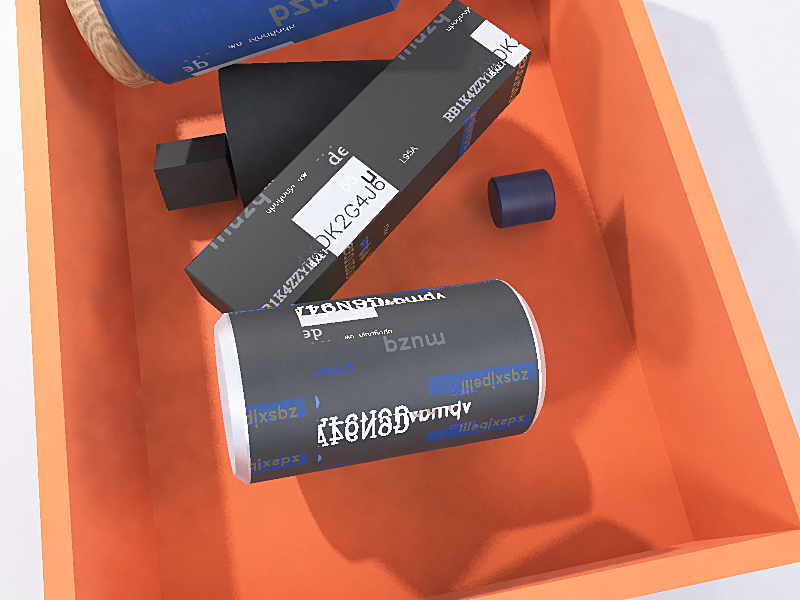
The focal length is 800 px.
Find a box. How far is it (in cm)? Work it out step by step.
Pixel: (365, 168)
Opposite edges: (323, 129), (407, 214)
Span in the image = √((407 - 323)² + (214 - 129)²) = 120 px
Real span ≈ 5.7 cm
Distance = focal length · real span / span in the image = 800 · 5.7 / 120 = 38.0 cm
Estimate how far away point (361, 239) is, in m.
0.36
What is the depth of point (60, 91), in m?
0.39
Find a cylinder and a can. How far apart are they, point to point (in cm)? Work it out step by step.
Cylinder: at (521, 198), depth ≈ 45.2 cm
Can: at (376, 377), depth ≈ 28.9 cm
Gap in the image plane ≈ 11.5 cm
Depth gap = 45.2 - 28.9 = 16.3 cm
Straight-line distance = √(gap in the image plane² + depth gap²) = √(11.5² + 16.3²) = 19.9 cm
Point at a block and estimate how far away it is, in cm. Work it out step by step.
Pixel: (195, 171)
Opposite edges: (189, 139), (200, 205)
Span in the image = √((200 - 189)² + (205 - 139)²) = 67 px
Real span ≈ 3.9 cm
Distance = focal length · real span / span in the image = 800 · 3.9 / 67 = 46.6 cm
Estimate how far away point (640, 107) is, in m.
0.39
